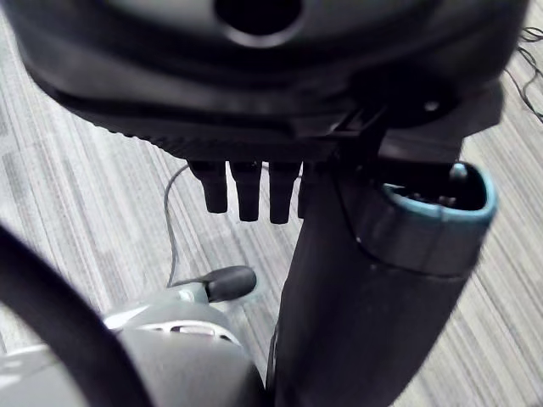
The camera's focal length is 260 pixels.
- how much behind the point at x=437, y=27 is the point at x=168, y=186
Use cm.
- by 57.9 cm
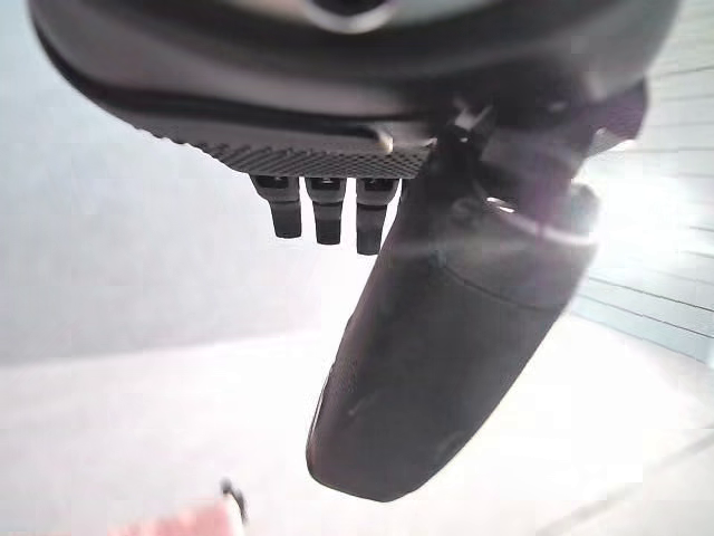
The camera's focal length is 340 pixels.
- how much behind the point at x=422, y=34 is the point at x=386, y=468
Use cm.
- by 3.1 cm
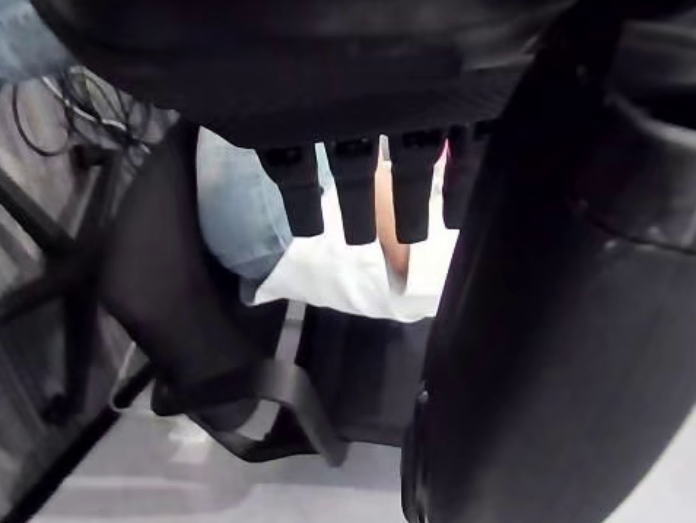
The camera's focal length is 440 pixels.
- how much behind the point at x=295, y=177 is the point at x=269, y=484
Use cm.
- by 71.8 cm
